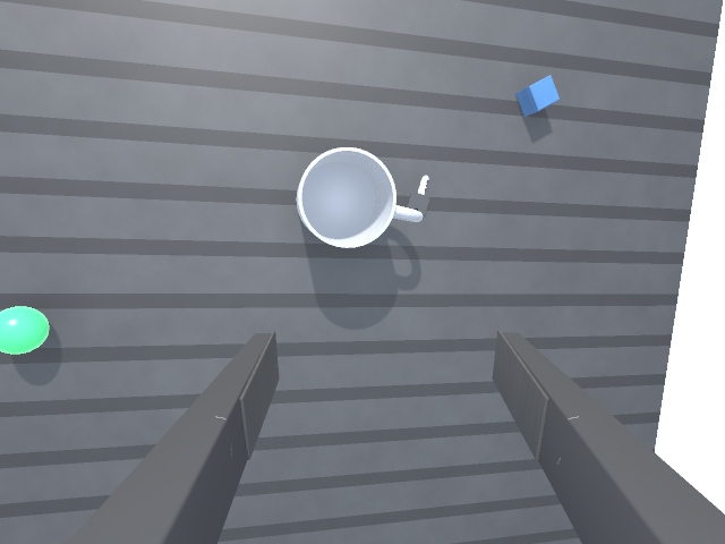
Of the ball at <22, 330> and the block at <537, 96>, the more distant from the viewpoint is the block.
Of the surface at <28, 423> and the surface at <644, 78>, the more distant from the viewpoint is the surface at <644, 78>.
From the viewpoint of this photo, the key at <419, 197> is 0.43 m away.
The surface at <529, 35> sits 0.43 m from the camera.
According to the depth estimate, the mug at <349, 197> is 0.41 m from the camera.
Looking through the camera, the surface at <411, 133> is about 0.42 m away.
